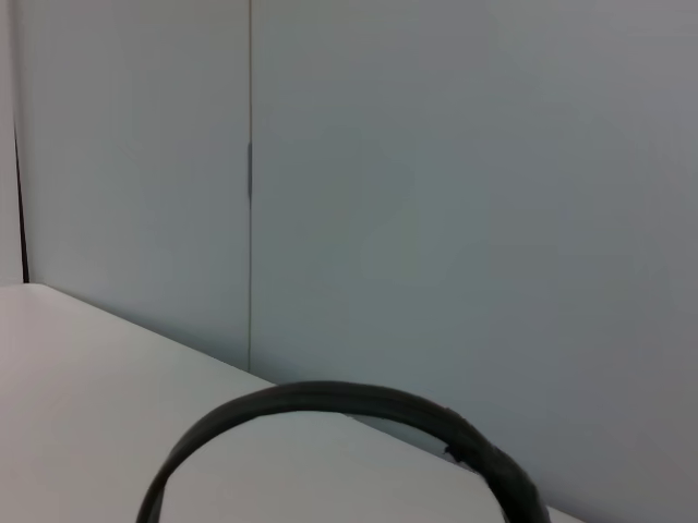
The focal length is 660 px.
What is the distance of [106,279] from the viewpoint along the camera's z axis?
73.5 cm

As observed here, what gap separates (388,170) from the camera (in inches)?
18.99

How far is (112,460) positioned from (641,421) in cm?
33.8

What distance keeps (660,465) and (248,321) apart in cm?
35.6

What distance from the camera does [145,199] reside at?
0.667 meters

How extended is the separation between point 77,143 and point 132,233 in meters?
0.125

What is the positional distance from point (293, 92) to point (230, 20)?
9.1cm

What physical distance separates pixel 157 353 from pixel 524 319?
0.361 m

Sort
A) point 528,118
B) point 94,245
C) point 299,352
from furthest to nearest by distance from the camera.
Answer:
point 94,245, point 299,352, point 528,118

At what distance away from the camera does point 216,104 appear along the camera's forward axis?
1.911 feet

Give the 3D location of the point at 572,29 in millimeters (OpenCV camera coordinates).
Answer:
(125, -135, 385)

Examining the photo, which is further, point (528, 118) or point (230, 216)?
point (230, 216)

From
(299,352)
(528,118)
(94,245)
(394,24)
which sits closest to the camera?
(528,118)

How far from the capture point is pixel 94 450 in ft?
1.489

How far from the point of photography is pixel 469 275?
454 mm

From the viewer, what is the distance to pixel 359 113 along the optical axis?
49.0 cm

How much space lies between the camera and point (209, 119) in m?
0.591

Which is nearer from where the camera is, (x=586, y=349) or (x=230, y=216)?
(x=586, y=349)

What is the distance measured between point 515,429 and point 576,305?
101 millimetres

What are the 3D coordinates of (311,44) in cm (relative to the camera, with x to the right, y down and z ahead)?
(-3.4, -16.7, 50.7)

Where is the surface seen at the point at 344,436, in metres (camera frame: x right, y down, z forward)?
(-0.009, 0.130, 0.495)

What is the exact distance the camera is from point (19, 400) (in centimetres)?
52.0

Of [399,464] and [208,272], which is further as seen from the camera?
[208,272]
